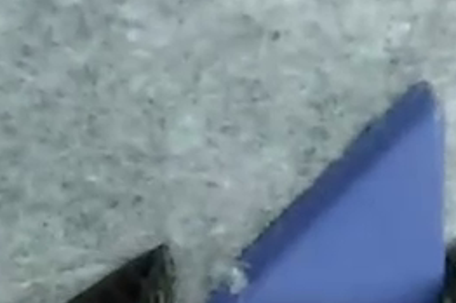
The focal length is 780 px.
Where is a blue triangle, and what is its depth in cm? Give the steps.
Location: (336, 298)
Endpoints: (239, 267), (443, 270)
Size in the image = √((443 − 239)² + (270 − 267)²) = 204 px
Actual size ≈ 2.9 cm
Distance from the camera = focal length × actual size / size in the image = 780 × 2.9 / 204 = 11.1 cm
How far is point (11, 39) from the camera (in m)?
0.10
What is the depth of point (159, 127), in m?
0.10
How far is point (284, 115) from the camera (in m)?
0.10
